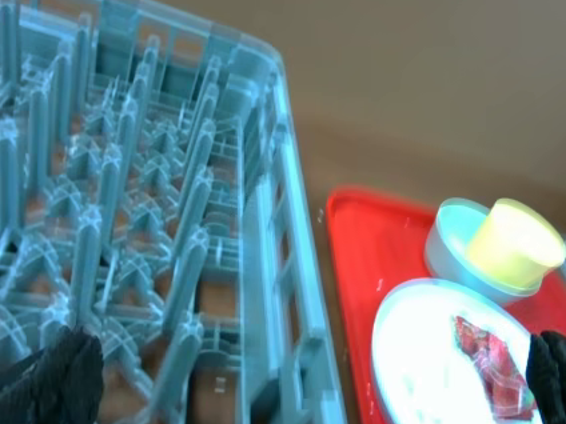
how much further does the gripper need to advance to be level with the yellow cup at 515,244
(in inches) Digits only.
9.7
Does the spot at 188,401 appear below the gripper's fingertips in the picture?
yes
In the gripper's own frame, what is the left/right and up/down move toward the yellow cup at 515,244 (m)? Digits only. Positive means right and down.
(0.172, 0.123)
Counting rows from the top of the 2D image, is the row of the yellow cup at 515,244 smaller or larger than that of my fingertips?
smaller
